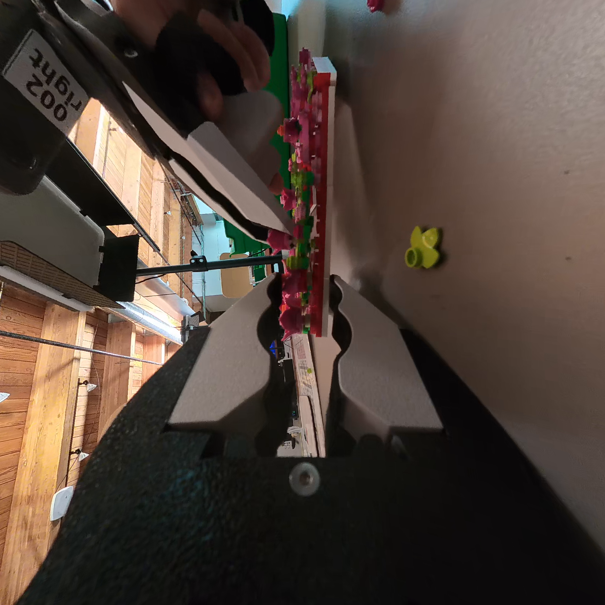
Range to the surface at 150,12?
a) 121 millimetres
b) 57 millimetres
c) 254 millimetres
a) 121 millimetres
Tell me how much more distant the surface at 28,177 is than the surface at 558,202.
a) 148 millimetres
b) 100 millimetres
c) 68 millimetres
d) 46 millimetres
b) 100 millimetres
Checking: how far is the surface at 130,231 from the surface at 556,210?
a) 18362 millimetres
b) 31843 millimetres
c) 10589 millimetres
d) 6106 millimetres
d) 6106 millimetres
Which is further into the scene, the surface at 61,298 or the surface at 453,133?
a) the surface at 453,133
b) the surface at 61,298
b) the surface at 61,298
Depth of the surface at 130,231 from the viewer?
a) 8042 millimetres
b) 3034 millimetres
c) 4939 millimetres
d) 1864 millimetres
c) 4939 millimetres
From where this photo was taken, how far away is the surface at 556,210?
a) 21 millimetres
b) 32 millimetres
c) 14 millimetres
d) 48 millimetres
d) 48 millimetres
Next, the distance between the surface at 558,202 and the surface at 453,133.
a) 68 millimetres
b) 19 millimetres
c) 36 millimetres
c) 36 millimetres
